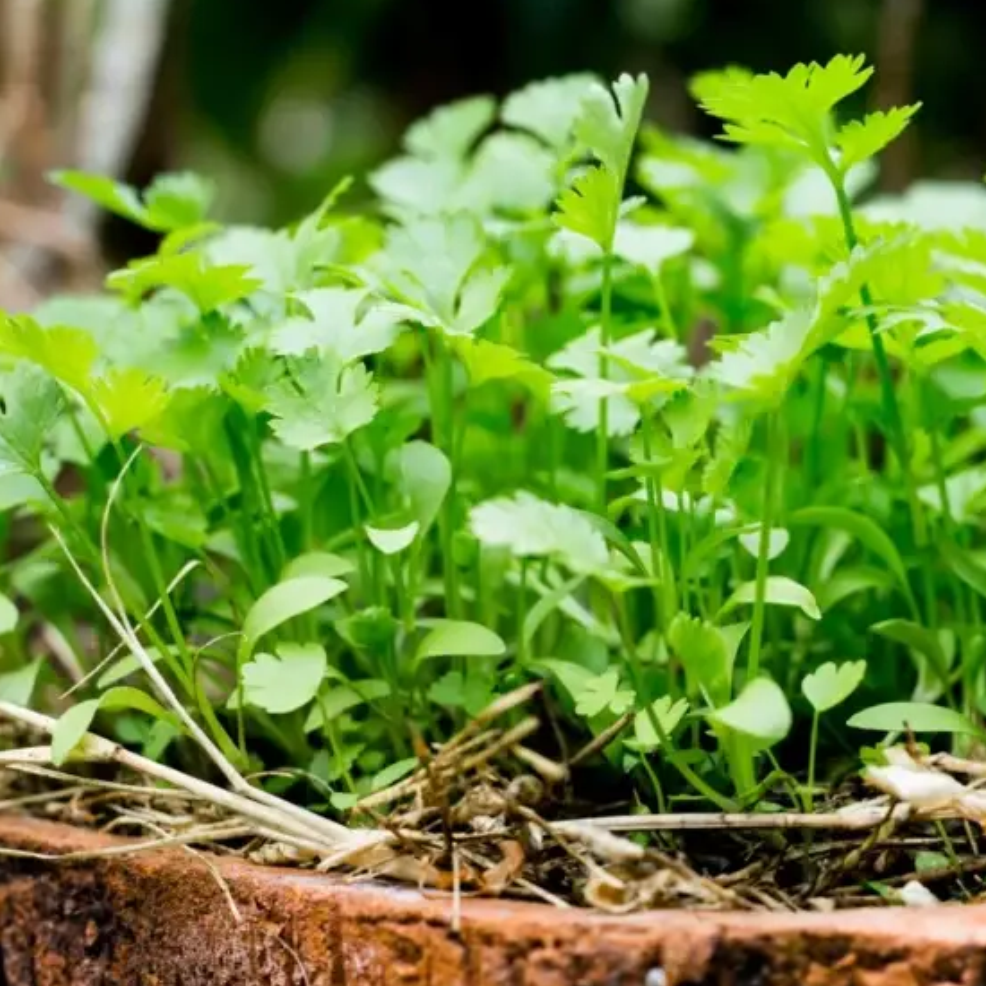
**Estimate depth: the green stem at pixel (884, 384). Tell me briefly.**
About 12.4 in from the camera.

